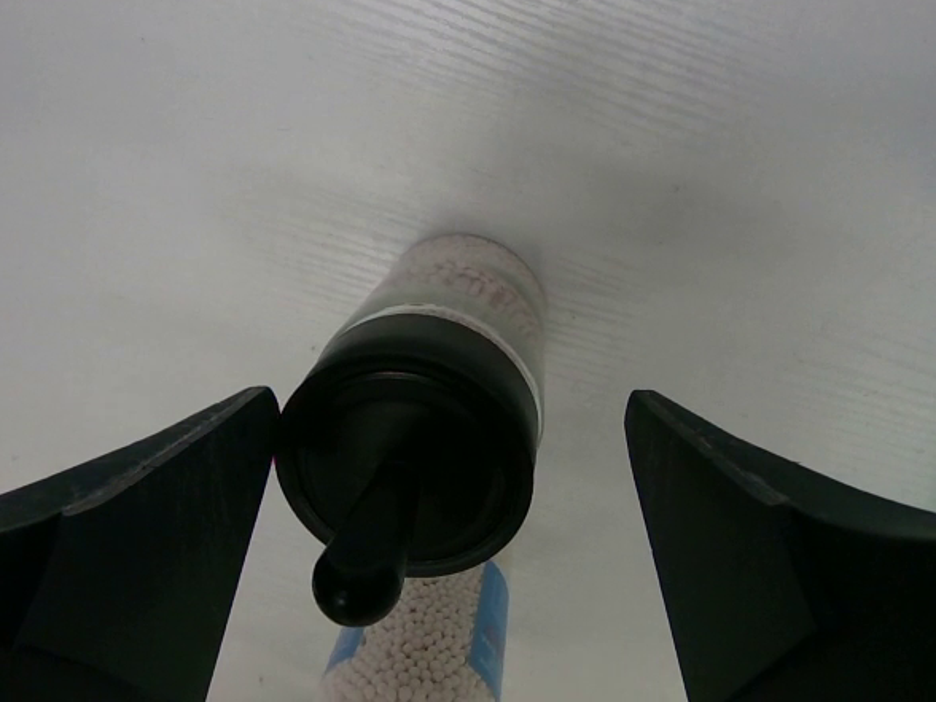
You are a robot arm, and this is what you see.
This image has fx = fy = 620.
### Estimate the left/right move needed to align the gripper with the round black-capped bottle.
0.3 inches left

### What's the range from the camera to the round black-capped bottle?
5.3 inches

